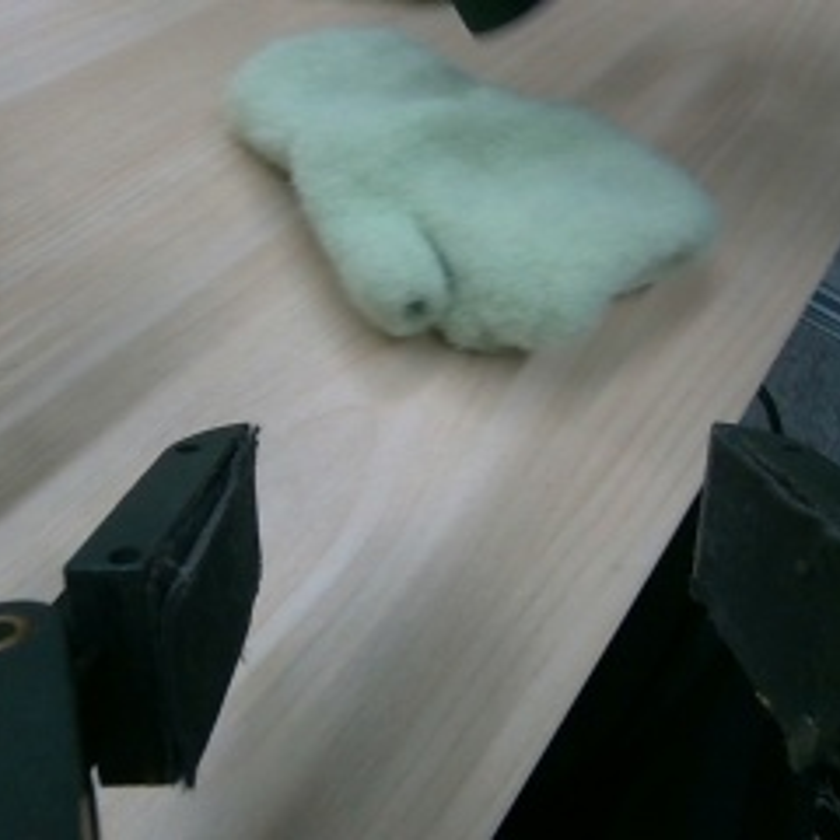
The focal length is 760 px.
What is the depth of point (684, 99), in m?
0.24
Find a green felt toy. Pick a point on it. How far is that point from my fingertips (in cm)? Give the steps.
Where the fingertips would meet: pixel (484, 470), depth ≈ 11.4 cm
Green felt toy: pixel (498, 215), depth ≈ 16.0 cm
Forward = object depth - fingertip depth = 16.0 - 11.4 = 4.6 cm
Right of the fingertips ≈ 0.7 cm
Down from the fingertips ≈ -5.1 cm
Straight-line distance = sqrt(forward^2 + right^2 + down^2) = sqrt(4.6^2 + 0.7^2 + (-5.1)^2) = 6.9 cm
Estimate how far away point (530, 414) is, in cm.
16.1
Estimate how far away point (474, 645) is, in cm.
13.2
